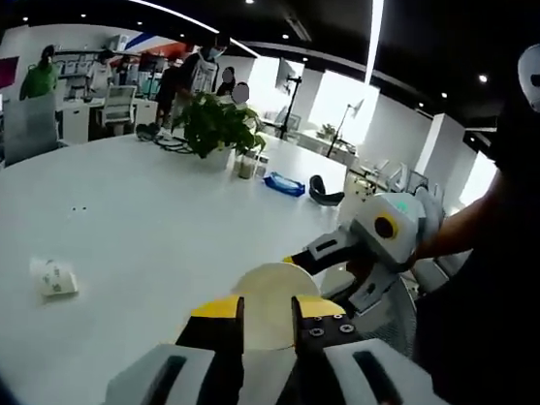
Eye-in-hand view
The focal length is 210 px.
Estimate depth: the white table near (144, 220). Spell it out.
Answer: Four hundred thirty-nine millimetres
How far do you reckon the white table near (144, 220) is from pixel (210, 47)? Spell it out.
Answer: One thousand five hundred sixteen millimetres
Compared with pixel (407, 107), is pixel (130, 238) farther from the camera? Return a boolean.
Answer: False
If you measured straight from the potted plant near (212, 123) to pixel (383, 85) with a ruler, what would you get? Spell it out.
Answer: Five thousand seven hundred twenty-two millimetres
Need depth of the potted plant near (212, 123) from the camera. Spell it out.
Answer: Six hundred eighty-four millimetres
